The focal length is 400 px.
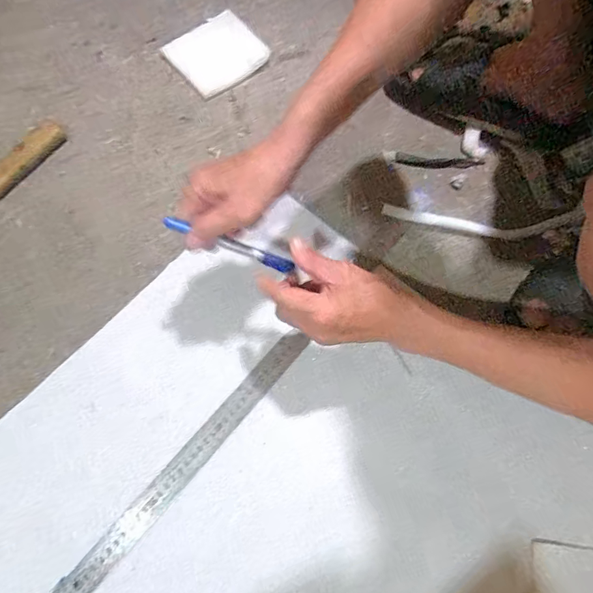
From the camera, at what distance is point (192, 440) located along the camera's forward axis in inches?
17.55

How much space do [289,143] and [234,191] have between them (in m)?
0.06

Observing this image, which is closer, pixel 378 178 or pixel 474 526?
pixel 474 526

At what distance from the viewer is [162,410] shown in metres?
0.46

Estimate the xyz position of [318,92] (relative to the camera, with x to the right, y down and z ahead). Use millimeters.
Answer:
(19, -171, 335)

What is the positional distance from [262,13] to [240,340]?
1.770 feet

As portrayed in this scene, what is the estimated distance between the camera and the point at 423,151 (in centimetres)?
56.8

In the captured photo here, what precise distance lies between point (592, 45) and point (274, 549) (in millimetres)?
701

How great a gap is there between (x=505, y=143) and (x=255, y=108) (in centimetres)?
36.3

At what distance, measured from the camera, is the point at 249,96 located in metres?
0.59

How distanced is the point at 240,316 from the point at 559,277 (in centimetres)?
39.3

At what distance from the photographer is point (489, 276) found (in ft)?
1.68

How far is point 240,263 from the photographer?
49.7 cm

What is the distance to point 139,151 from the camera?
56.0cm

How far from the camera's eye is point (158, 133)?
0.57 metres

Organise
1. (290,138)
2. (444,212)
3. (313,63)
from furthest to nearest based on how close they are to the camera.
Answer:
(313,63)
(444,212)
(290,138)

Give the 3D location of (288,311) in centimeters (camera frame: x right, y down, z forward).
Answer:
(-0.7, 1.3, 34.7)

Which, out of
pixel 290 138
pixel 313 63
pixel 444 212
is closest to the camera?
pixel 290 138

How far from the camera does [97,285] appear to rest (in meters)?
0.50

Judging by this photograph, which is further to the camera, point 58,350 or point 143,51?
point 143,51

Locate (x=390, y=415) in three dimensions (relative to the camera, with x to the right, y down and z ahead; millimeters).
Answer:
(108, 137, 460)

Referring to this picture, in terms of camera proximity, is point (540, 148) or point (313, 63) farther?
point (313, 63)

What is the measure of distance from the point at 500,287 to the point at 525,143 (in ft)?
0.72
